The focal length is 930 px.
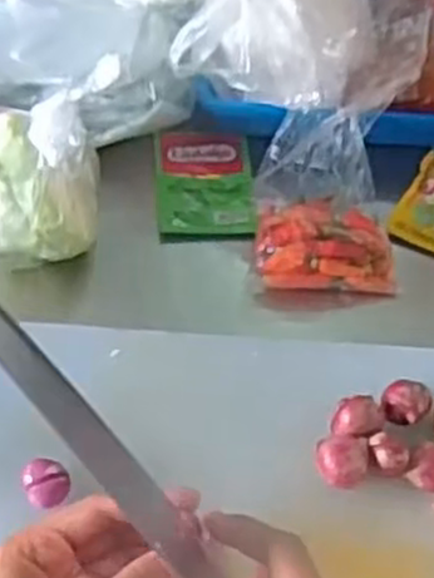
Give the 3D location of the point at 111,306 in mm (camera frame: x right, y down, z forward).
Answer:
(-69, 12, 612)

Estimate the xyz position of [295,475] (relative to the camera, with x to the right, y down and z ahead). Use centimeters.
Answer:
(4.3, 10.2, 50.2)

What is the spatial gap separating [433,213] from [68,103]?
0.844 feet

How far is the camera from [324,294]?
606 mm

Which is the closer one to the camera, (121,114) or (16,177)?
(16,177)

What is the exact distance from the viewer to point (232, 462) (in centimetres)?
50.5

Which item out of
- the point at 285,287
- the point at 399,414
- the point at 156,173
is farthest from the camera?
the point at 156,173

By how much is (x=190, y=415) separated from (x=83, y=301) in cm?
13.3

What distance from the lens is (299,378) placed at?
543 millimetres

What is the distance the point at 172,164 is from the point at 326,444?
25.5 cm

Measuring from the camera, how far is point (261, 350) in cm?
55.7

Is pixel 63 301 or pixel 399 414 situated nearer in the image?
pixel 399 414

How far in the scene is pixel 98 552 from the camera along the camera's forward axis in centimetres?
38.1

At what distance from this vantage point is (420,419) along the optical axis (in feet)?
1.704

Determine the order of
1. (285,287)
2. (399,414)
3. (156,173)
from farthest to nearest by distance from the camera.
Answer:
1. (156,173)
2. (285,287)
3. (399,414)

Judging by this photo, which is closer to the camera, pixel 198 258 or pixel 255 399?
pixel 255 399

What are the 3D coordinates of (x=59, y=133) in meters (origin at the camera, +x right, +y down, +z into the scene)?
(-0.087, -0.083, 0.532)

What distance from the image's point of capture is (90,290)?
0.618m

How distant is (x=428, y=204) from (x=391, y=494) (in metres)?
0.229

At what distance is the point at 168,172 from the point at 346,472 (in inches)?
10.59

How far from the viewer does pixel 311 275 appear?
59.6cm

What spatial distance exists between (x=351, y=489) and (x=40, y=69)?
34.4 centimetres

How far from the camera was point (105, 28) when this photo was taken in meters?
0.656
